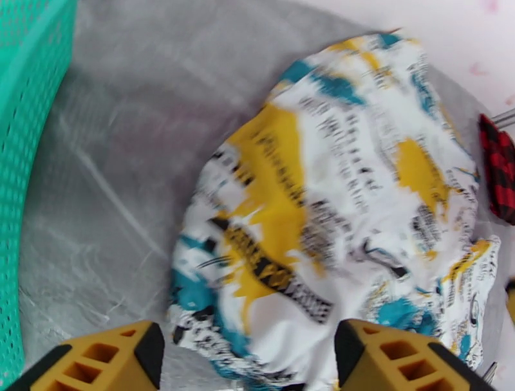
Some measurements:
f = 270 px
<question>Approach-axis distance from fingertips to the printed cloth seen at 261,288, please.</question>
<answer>~6.5 centimeters</answer>
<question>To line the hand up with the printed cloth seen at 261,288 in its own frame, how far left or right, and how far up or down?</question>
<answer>0.4 centimeters to the right, 4.1 centimeters down</answer>
